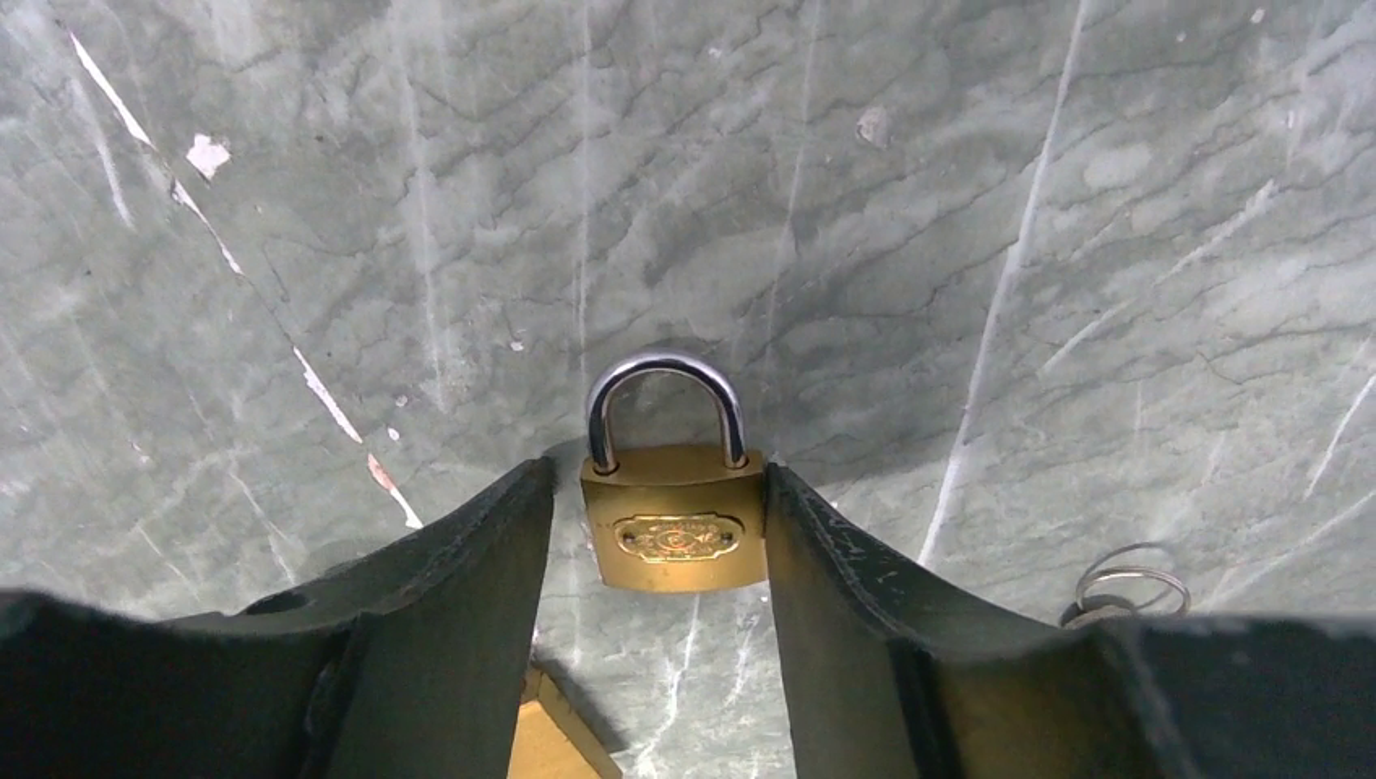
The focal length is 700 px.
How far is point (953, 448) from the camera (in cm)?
14.6
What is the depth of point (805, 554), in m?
0.101
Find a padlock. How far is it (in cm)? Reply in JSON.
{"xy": [670, 495], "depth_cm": 14.1}
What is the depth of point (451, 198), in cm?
12.0
